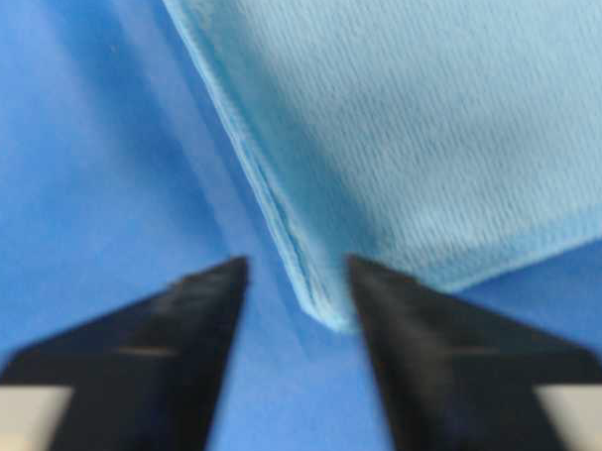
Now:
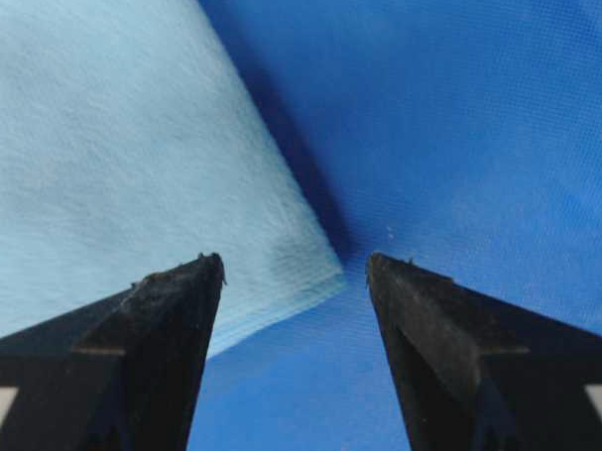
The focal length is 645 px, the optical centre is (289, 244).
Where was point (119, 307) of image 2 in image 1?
on the gripper
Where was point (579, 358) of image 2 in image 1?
on the gripper
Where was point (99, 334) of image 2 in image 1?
on the gripper
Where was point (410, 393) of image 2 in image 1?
on the gripper
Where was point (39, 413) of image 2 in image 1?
on the gripper
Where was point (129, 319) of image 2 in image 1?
on the gripper
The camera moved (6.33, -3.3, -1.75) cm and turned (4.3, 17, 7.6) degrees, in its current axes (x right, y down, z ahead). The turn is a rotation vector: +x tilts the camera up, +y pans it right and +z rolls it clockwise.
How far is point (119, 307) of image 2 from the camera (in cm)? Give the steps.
Same point in image 1: it moves with the camera, so can't triangulate
Depth ≈ 10.7 cm
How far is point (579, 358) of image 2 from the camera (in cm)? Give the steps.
Same point in image 1: it moves with the camera, so can't triangulate
Depth ≈ 8.6 cm
